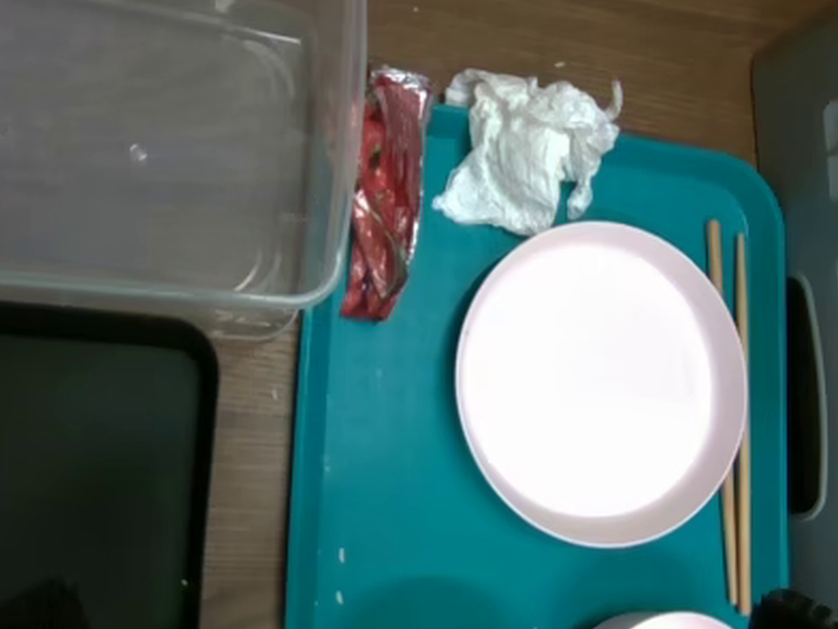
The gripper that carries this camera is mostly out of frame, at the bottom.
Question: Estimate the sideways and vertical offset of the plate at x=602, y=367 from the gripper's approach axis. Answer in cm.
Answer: Shift 10.9 centimetres to the right and 11.1 centimetres down.

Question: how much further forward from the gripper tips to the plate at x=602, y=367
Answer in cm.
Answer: Around 30.8 centimetres to go.

